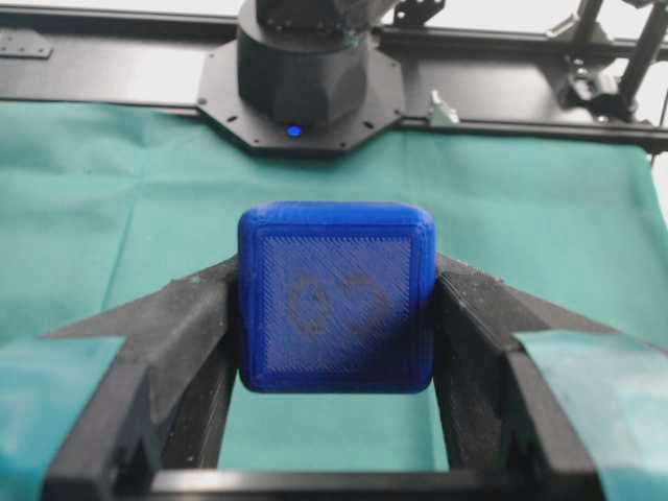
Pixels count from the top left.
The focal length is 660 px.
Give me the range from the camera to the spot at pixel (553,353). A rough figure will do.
About 10cm

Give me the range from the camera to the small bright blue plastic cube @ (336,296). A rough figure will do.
About 14cm

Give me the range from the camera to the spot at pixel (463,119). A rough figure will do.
About 65cm

